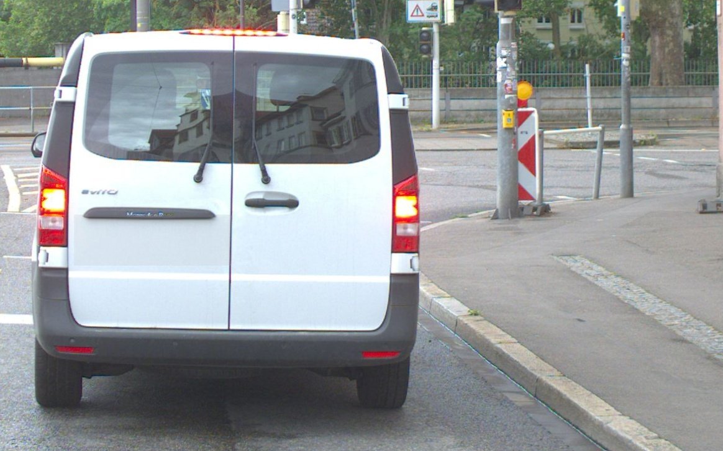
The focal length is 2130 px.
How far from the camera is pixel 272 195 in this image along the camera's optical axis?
9685 mm

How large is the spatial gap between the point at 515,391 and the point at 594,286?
16.2ft

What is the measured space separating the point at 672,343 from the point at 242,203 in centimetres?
440

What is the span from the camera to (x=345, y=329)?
9.78 m

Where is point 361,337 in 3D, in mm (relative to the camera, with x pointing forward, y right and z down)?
(9792, -2, 510)

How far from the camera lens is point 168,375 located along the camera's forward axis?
9629 mm

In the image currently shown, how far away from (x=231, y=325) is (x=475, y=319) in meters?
4.66

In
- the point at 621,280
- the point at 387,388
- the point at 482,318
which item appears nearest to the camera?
the point at 387,388

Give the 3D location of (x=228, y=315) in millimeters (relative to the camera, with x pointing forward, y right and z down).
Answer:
(9720, -606, 409)

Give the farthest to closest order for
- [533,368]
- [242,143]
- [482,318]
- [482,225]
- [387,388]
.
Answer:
[482,225], [482,318], [533,368], [387,388], [242,143]

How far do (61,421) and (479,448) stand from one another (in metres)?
2.02

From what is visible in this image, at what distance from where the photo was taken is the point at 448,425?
10449 mm

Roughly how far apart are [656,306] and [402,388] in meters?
5.46

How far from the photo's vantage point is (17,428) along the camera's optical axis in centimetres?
1010

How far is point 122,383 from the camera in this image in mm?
10434

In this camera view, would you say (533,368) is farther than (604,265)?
No

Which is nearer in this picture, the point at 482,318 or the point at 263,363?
the point at 263,363

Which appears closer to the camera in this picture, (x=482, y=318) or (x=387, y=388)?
(x=387, y=388)

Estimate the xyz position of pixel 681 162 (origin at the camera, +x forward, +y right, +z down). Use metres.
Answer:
(33.44, 4.99, -0.98)

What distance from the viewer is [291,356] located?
968 centimetres

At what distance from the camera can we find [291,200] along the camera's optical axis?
31.7 feet

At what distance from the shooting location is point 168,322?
968 cm

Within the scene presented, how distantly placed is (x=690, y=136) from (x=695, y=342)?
27.6 m
